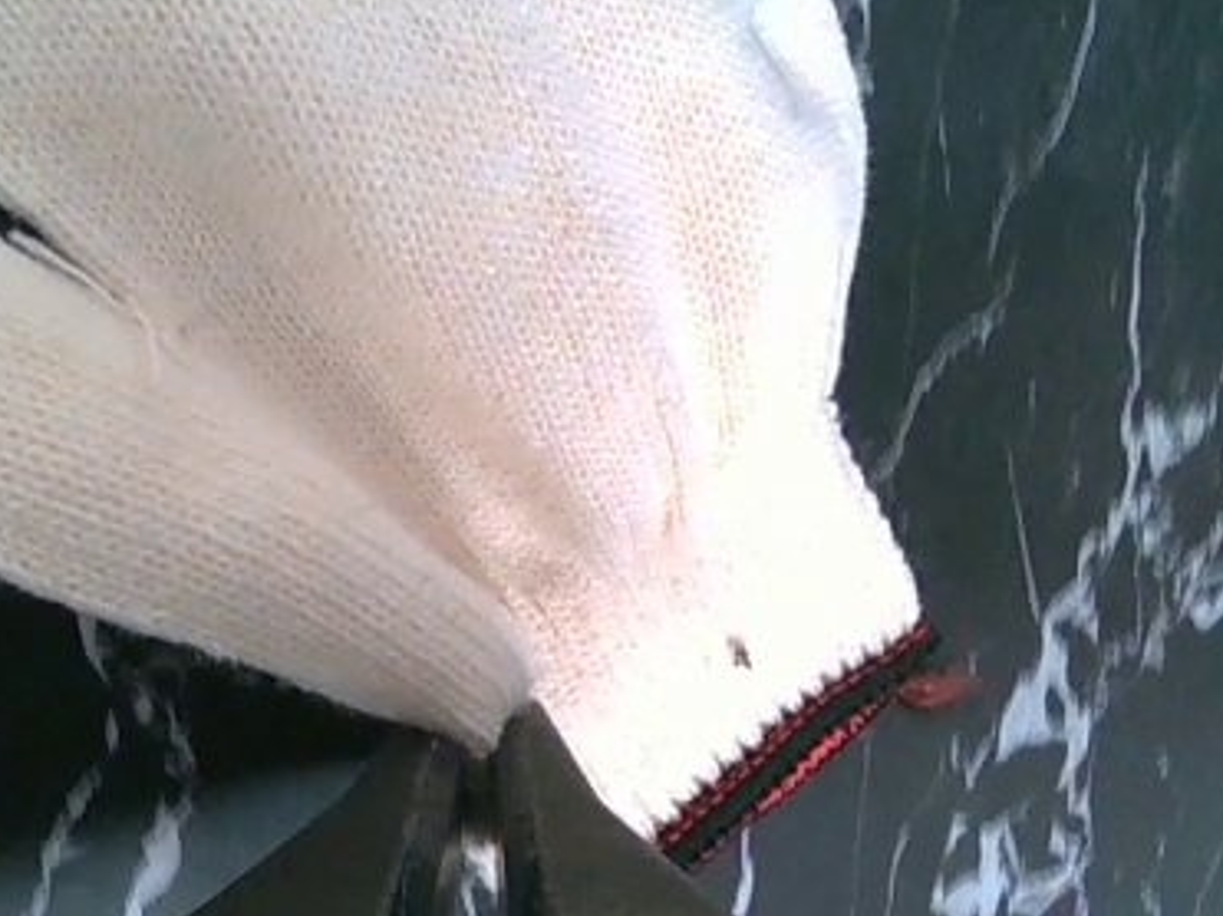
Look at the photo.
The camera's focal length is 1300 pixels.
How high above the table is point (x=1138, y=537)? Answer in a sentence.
Relative to the table, the height of point (x=1138, y=537) is 0.0 inches.
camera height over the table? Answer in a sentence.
The lens's height over the table is 4.9 inches.
